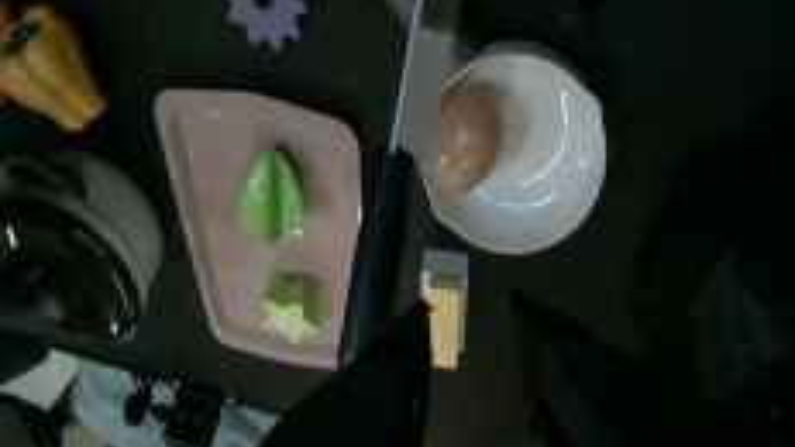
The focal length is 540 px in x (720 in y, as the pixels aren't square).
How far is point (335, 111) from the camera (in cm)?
36.8
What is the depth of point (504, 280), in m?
0.43
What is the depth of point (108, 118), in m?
0.40
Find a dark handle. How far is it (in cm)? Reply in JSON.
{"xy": [373, 290], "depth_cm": 14.7}
